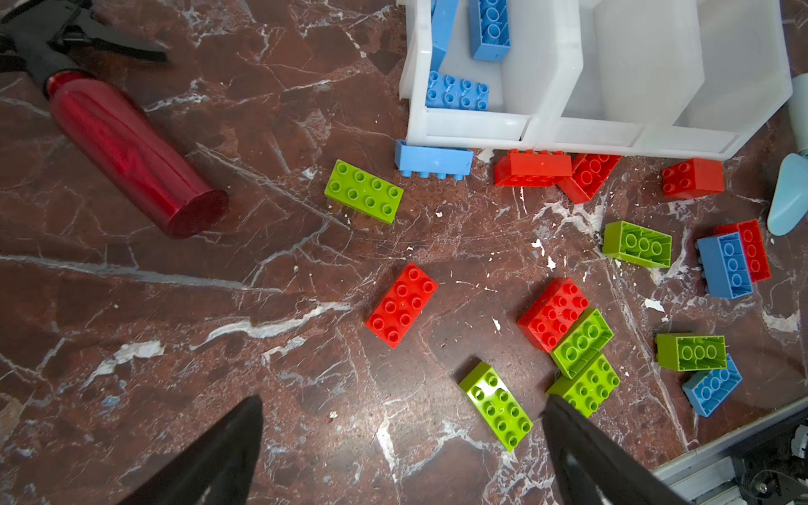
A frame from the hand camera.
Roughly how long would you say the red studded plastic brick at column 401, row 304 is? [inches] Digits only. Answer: 2.5
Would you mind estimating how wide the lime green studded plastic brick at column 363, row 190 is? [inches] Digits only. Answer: 1.3
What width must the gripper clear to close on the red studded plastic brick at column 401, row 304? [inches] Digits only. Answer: 1.3
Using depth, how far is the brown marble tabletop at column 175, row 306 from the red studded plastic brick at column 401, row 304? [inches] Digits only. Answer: 7.1
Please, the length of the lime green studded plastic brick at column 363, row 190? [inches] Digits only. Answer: 2.5
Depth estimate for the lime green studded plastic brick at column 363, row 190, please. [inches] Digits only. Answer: 9.9
